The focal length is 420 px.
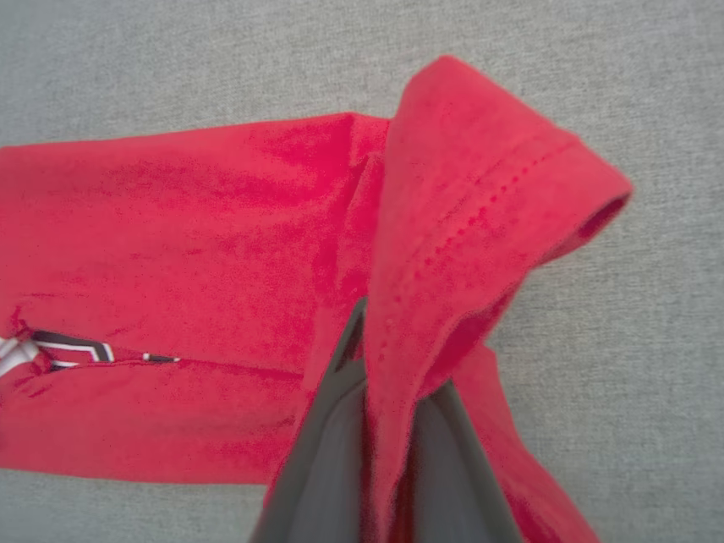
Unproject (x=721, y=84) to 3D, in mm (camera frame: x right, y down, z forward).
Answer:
(126, -66, 138)

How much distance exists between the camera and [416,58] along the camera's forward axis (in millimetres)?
166

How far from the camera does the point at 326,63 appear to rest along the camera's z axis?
17.5 centimetres

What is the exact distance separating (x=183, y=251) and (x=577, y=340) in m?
0.15

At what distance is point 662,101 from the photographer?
0.14m

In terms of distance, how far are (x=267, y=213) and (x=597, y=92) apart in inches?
5.16

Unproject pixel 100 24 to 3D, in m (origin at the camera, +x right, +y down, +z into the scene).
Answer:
(-0.137, -0.129, 0.213)

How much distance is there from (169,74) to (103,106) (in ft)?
0.13

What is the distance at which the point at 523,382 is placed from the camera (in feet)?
0.47

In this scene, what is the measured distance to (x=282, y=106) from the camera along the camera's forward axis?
177 millimetres

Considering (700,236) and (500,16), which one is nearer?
(700,236)

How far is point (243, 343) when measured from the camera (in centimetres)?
16.1

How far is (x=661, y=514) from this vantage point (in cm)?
13.1

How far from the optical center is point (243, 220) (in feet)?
0.54

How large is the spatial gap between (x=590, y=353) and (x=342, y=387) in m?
0.10

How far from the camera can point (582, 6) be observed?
0.15 m

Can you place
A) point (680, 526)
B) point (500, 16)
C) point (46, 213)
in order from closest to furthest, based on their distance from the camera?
point (680, 526)
point (500, 16)
point (46, 213)

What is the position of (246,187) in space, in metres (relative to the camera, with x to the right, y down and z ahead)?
(-0.046, -0.033, 0.165)

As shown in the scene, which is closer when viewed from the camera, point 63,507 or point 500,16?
point 500,16

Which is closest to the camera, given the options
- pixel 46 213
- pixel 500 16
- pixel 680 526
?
pixel 680 526

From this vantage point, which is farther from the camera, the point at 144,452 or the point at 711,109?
the point at 144,452

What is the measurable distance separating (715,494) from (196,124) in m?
0.24

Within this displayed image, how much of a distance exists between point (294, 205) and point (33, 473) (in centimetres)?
18.4
